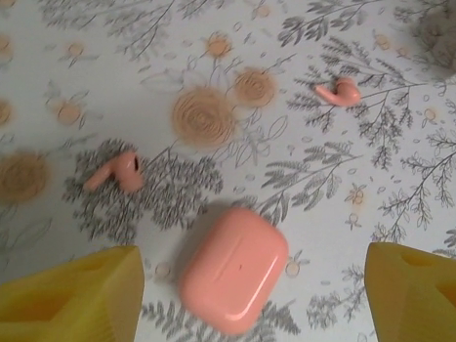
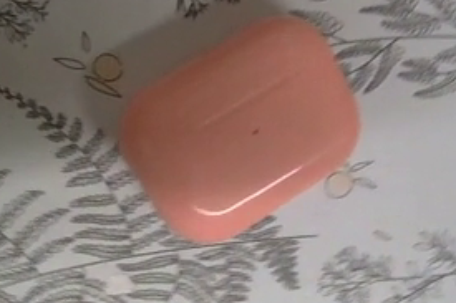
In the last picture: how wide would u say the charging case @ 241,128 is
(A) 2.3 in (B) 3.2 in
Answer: A
